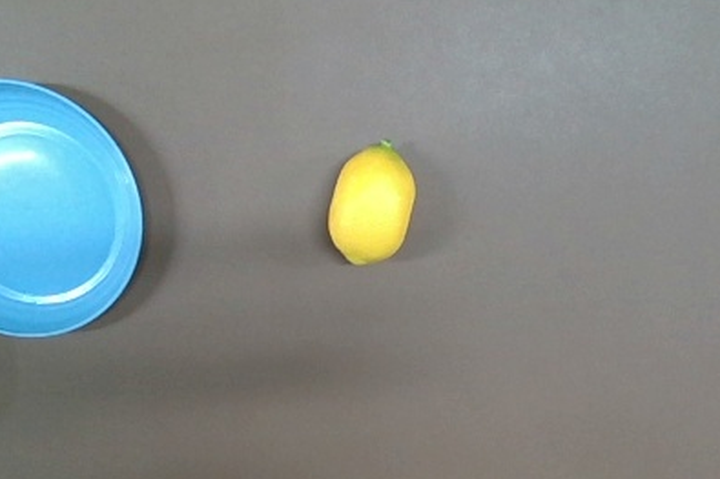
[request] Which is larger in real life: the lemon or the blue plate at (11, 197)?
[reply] The blue plate
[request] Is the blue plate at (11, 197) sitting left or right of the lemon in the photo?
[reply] Left
